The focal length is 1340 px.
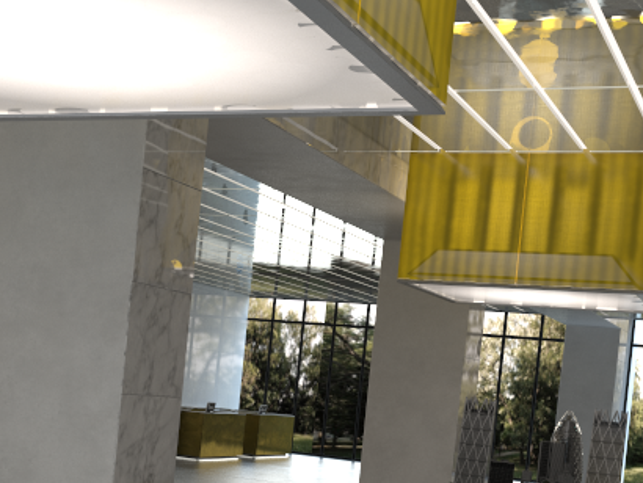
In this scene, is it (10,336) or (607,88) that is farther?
(607,88)

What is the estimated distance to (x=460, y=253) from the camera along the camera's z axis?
1912 cm

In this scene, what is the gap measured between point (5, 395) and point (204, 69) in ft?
19.4

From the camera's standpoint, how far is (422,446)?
24.9 m

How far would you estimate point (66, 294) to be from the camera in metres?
12.0

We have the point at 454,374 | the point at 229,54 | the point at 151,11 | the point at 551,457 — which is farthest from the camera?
the point at 454,374

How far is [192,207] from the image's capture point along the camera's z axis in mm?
13033

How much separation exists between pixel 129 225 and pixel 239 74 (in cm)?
493

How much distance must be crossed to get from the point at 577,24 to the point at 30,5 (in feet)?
24.9

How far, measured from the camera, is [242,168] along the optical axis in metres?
18.2

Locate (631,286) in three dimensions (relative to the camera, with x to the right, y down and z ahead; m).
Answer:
(3.75, 0.62, 18.46)

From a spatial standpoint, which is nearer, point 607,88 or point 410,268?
point 607,88

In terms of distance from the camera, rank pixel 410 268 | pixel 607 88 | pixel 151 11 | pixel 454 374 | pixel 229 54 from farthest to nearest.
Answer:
pixel 454 374 > pixel 410 268 > pixel 607 88 > pixel 229 54 > pixel 151 11

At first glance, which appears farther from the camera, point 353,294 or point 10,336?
point 353,294

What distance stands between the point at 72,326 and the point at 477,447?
10.7 meters

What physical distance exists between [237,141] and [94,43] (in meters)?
9.59

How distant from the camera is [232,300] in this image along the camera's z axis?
51599 mm

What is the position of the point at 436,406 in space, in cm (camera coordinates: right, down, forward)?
(198, 296, 2492)

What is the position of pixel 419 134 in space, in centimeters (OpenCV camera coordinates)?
(117, -134, 1826)

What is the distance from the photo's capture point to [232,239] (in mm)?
32464

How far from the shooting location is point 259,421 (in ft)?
153

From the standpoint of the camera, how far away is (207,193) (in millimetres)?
24823

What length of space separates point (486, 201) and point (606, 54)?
5.51 m
